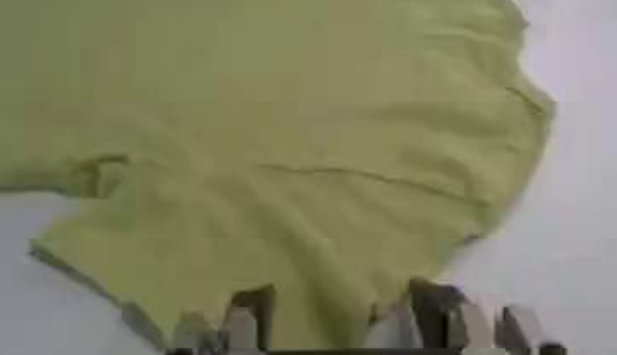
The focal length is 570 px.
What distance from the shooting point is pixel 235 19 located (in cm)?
45.8

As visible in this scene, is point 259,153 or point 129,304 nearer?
point 129,304

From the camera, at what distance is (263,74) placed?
38.4 centimetres

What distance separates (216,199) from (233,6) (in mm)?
254

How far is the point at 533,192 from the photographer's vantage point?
0.937 ft

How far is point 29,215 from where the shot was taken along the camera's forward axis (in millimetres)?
275

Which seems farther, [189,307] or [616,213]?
[616,213]

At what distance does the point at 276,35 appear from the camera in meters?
0.43

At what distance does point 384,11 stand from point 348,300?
12.37 inches

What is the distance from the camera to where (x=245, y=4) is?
1.589 feet

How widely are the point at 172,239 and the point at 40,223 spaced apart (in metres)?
0.07

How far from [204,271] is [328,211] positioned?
0.213ft

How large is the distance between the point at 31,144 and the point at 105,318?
13.7 centimetres

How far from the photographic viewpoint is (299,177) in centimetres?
29.3

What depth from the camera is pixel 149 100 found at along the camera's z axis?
0.36m

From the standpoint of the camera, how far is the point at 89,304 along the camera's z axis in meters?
0.23

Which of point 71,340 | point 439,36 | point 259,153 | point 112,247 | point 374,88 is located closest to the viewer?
point 71,340

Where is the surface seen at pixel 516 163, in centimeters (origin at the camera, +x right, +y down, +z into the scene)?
(11.4, -0.7, 30.5)

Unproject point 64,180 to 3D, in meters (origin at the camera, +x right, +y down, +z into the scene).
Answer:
(-0.124, 0.002, 0.294)

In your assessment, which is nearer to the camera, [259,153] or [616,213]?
[616,213]

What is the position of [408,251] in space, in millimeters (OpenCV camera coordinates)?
(45, 33, 252)

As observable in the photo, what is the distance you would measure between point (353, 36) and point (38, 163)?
0.789ft

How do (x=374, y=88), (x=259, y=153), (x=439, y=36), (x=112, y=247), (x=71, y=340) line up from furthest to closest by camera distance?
(x=439, y=36), (x=374, y=88), (x=259, y=153), (x=112, y=247), (x=71, y=340)
